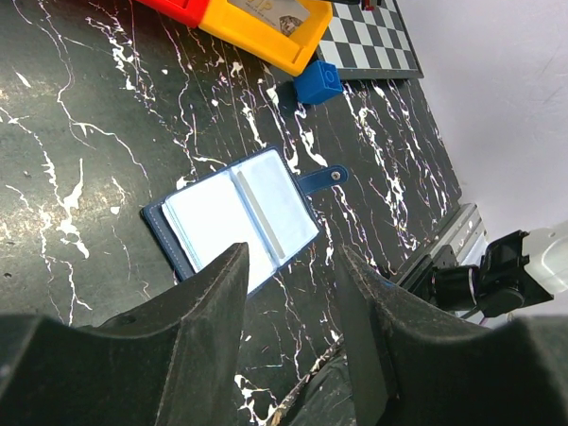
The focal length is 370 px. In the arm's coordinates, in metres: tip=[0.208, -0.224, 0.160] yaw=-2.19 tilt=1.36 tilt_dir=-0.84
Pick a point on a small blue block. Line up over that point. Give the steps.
Small blue block: at (318, 84)
Spot straight below the gripper: (135, 293)
Gap right in the image ≈ 0.138 m
Gap up in the image ≈ 0.231 m
Image right, in the arm's axes = (cos(yaw), sin(yaw)) = (cos(-2.19), sin(-2.19)) = (-0.580, -0.814)
Image up, in the arm's axes = (-sin(yaw), cos(yaw)) = (0.814, -0.580)
Move = gap right * image right + gap up * image up = 0.138 * (-0.580, -0.814) + 0.231 * (0.814, -0.580) = (0.108, -0.246) m
Target = tip + move = (0.208, -0.224) + (0.108, -0.246) = (0.316, -0.470) m
Length of the move = sqrt(0.108^2 + (-0.246)^2) = 0.269 m
Lined up already (within 0.02 m)? 0.269 >= 0.02, so no
